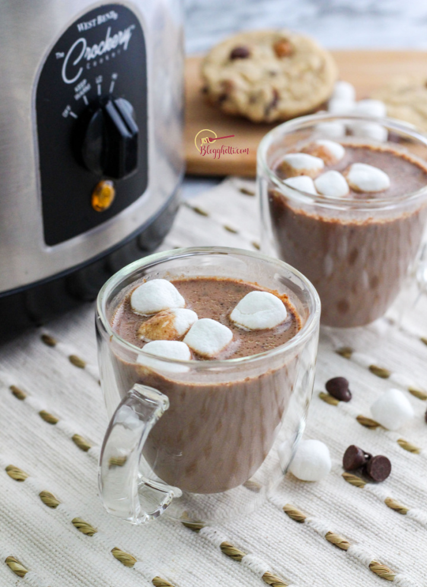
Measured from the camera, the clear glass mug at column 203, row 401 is 38 cm away.
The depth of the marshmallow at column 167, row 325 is 39 cm.
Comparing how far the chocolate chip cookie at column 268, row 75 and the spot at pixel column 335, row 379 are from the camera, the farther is the chocolate chip cookie at column 268, row 75.
